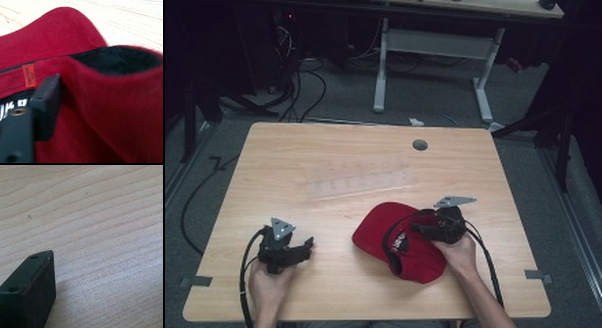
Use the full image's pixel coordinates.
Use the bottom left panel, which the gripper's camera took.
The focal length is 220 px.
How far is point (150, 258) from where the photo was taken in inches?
4.46

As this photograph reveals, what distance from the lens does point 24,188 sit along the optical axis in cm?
14.7

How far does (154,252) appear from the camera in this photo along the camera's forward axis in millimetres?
115

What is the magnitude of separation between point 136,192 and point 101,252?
4.8 centimetres

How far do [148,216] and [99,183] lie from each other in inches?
1.54

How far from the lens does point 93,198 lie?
13.8 cm

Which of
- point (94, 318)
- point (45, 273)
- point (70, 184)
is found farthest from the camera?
point (70, 184)

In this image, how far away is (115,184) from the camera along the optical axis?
14.3cm

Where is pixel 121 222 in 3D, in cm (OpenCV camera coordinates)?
(2.3, -1.4, 12.7)

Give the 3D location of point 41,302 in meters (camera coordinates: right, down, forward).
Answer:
(-0.013, 0.019, 0.076)

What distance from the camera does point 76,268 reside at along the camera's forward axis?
0.114m

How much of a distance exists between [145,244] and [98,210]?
0.115 ft

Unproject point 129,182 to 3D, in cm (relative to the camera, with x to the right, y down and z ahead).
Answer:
(3.1, -4.1, 14.3)

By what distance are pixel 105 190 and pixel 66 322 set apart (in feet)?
0.272

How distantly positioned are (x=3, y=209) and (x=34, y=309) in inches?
3.37

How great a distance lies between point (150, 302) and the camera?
0.101m

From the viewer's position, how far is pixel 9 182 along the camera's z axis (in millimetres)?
151

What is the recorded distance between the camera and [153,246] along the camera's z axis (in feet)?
0.384

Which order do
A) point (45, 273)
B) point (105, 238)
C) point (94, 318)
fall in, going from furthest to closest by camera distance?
point (105, 238) > point (94, 318) > point (45, 273)

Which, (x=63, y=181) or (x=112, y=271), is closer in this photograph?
(x=112, y=271)

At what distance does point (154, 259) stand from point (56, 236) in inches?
2.13

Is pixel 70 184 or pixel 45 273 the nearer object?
pixel 45 273

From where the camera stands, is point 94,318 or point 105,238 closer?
point 94,318
